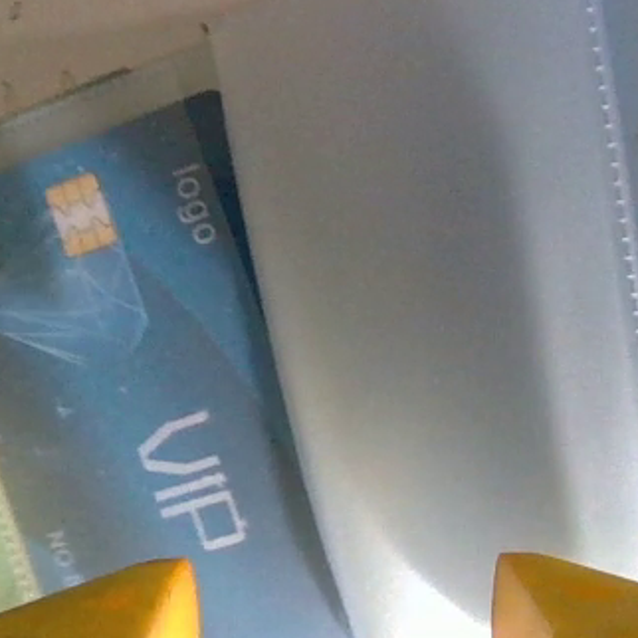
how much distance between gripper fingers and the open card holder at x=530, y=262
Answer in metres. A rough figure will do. It measures 0.05 m.
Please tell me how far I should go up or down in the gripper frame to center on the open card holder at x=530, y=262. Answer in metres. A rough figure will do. The gripper should go 0.04 m up.
